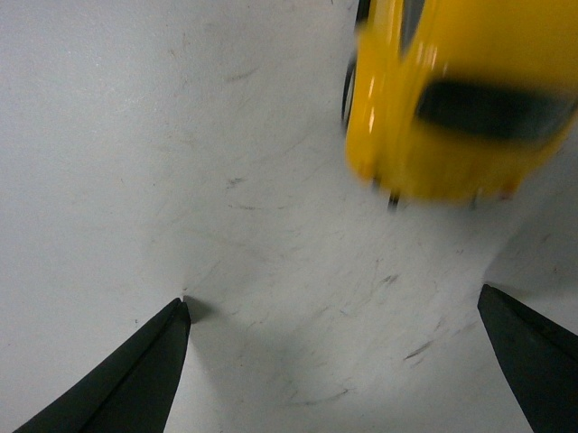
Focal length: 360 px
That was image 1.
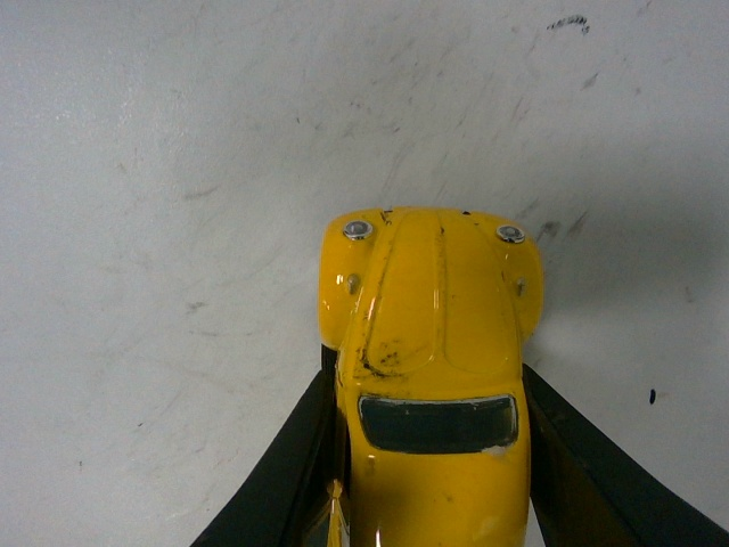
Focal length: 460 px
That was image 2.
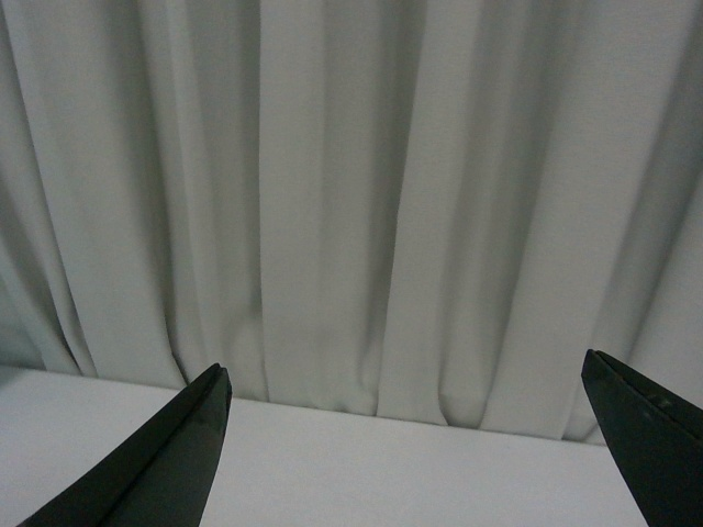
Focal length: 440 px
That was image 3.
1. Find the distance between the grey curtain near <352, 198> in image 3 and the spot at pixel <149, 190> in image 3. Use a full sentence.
In the real scene, the grey curtain near <352, 198> in image 3 and the spot at pixel <149, 190> in image 3 are separated by 9.0 inches, point to point.
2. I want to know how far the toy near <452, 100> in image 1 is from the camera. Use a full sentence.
The toy near <452, 100> in image 1 sits 2.3 inches from the camera.
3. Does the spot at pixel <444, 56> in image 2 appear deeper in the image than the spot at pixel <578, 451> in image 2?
Yep
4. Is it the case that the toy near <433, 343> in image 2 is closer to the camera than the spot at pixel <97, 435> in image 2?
Yep
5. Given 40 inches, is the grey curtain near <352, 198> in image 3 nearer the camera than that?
Yep
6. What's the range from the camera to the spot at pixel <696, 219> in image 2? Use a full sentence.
The spot at pixel <696, 219> in image 2 appears at a camera distance of 4.5 inches.
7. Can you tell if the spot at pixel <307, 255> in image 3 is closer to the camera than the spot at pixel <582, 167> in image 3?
Nope
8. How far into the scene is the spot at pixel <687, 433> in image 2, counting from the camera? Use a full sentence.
From where the picture was taken, the spot at pixel <687, 433> in image 2 is about 4.9 inches away.
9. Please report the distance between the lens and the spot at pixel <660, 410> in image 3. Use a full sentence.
The photo places the spot at pixel <660, 410> in image 3 at a depth of 3.0 inches.
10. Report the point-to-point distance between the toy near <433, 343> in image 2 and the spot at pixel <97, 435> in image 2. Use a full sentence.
The segment joining the toy near <433, 343> in image 2 and the spot at pixel <97, 435> in image 2 has a length of 3.7 inches.
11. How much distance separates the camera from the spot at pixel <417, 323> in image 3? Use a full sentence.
The spot at pixel <417, 323> in image 3 lies at roughly 18.8 inches from the camera.
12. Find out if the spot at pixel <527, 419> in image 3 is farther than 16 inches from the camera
Yep
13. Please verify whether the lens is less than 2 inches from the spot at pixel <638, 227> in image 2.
Nope
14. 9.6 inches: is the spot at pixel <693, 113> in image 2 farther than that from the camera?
Nope
